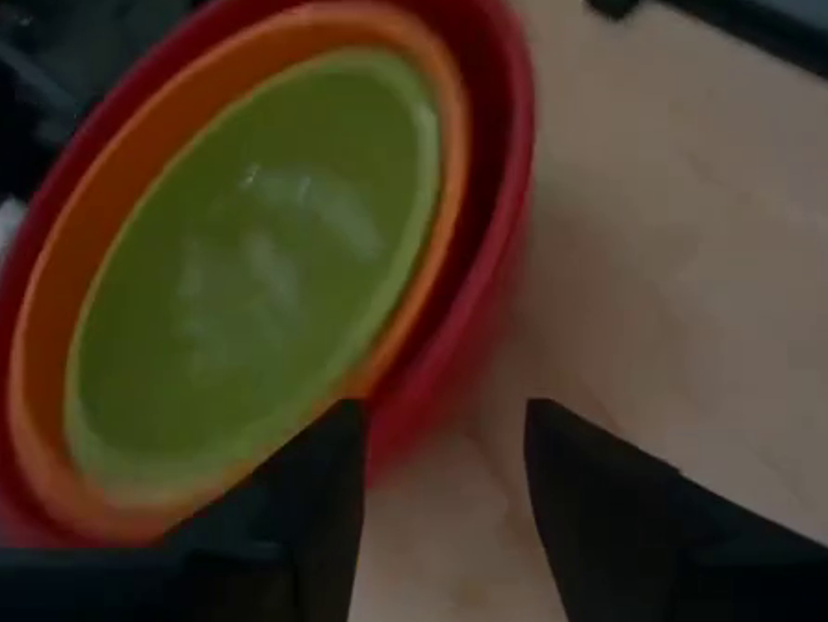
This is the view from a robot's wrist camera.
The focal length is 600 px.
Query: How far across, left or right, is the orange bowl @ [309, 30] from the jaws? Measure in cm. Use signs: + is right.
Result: -4.7
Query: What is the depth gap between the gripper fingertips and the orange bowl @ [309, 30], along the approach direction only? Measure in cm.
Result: 15.1
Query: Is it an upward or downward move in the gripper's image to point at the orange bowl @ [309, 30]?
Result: up
